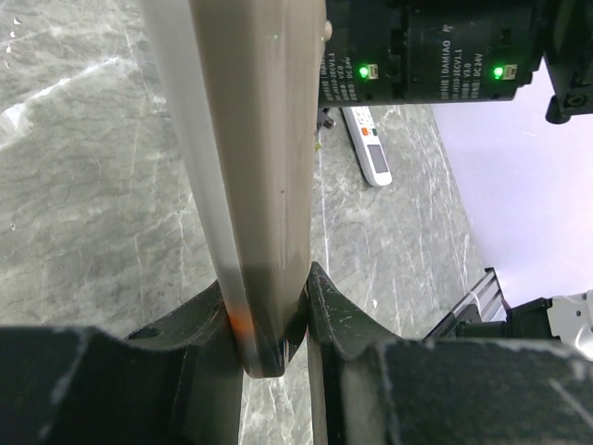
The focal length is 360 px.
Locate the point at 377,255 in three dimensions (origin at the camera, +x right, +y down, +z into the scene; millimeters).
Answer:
(96, 36, 425)

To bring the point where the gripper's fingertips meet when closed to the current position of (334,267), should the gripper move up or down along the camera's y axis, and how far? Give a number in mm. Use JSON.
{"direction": "down", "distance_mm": 24}

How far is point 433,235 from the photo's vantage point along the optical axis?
0.564m

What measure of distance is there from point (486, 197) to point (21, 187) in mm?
760

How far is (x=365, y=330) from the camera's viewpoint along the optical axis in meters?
0.080

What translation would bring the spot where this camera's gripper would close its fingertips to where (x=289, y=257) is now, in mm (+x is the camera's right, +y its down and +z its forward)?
(5, -10, -68)

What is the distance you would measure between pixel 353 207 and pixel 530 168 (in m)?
0.463

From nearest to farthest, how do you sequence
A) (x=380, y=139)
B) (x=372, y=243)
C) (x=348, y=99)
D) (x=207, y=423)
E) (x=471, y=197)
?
(x=207, y=423), (x=348, y=99), (x=372, y=243), (x=380, y=139), (x=471, y=197)

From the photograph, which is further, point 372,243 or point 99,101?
point 372,243

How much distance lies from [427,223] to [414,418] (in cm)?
56.5

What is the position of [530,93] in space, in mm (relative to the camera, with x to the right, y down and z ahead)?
(428, -239, 652)

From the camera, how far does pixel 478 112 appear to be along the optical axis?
71.0 centimetres

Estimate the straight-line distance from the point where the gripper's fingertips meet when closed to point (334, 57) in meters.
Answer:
0.100

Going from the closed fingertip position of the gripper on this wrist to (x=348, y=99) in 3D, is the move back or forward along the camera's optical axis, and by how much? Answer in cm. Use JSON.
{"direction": "forward", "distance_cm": 3.5}

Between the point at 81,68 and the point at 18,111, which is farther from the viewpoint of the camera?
the point at 81,68

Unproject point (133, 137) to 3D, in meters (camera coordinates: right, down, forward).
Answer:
(-0.106, -0.057, 0.238)

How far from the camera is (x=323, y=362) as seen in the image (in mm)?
63

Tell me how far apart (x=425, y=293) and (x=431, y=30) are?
1.319 ft

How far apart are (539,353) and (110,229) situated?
0.725 ft

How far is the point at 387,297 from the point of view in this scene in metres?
0.418

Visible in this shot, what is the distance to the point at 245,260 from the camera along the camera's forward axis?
0.071 meters

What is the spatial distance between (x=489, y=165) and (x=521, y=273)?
8.91 inches

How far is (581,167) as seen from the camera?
0.627m

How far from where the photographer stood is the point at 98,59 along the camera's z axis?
23.3 centimetres

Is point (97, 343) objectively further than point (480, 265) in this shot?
No

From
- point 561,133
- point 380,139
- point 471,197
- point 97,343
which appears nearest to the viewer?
point 97,343

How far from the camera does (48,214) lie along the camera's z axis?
0.190 metres
